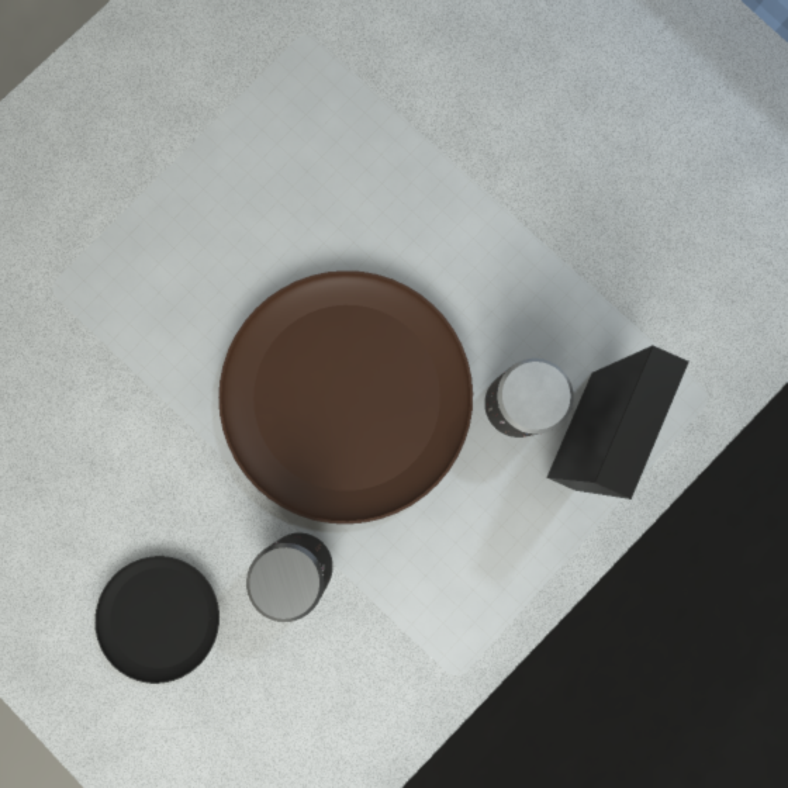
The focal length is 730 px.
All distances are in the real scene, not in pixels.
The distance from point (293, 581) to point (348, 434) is 18.3 cm.
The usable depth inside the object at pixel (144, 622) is 0.9 cm.
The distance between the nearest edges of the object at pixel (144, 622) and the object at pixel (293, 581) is 5.6 cm.
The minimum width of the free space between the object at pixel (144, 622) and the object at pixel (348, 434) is 10.9 cm.
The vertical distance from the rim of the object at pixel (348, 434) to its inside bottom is 1.6 cm.
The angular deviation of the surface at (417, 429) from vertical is 90°.
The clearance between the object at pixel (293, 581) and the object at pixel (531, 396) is 22.5 cm.
